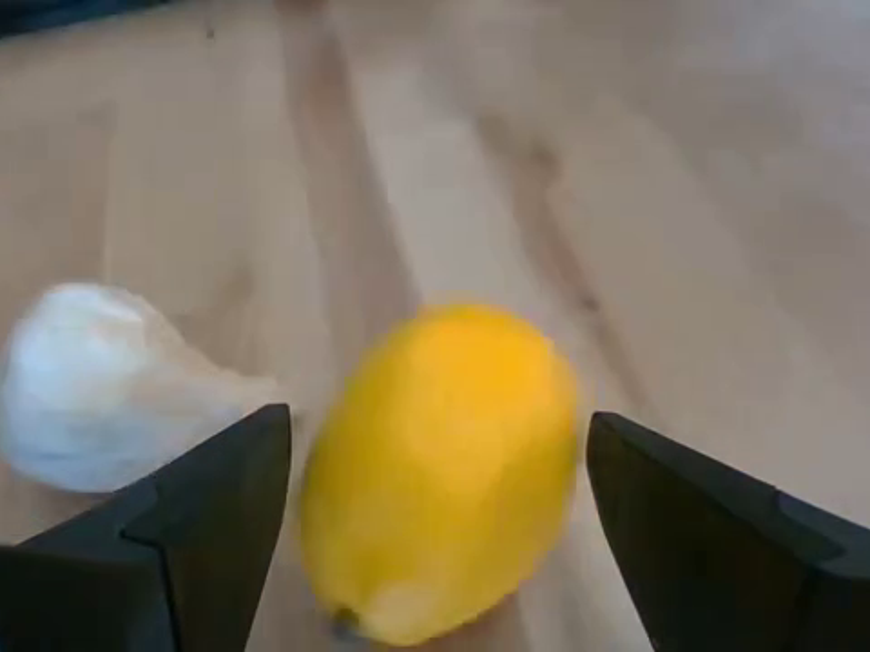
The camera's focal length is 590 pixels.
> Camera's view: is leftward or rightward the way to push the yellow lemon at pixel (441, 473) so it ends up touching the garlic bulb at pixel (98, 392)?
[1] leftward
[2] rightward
[1]
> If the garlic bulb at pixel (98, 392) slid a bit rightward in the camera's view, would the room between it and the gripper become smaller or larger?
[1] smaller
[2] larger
[1]
